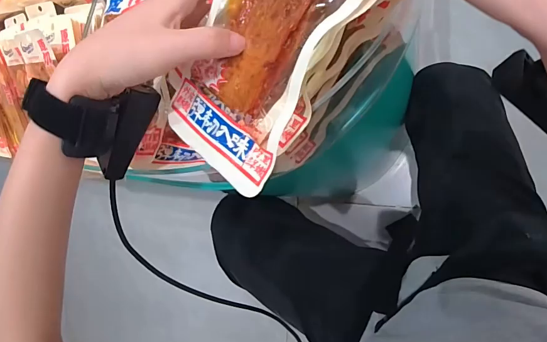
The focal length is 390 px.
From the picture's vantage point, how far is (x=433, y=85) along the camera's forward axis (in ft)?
1.728

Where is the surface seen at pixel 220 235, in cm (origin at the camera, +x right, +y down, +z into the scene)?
(-9.0, 10.6, 63.0)

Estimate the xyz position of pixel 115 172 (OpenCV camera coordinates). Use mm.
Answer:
(-118, 3, 271)

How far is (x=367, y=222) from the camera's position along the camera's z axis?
0.799 meters

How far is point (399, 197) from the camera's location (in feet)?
2.600

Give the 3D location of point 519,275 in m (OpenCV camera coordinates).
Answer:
(0.248, 0.117, 0.332)

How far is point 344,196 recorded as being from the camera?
2.753 feet

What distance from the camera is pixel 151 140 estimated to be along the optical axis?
1.015ft

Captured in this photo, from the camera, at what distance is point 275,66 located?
21.1 centimetres

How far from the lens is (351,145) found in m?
0.645

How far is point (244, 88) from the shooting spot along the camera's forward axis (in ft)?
0.721

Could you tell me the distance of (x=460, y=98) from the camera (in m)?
0.487
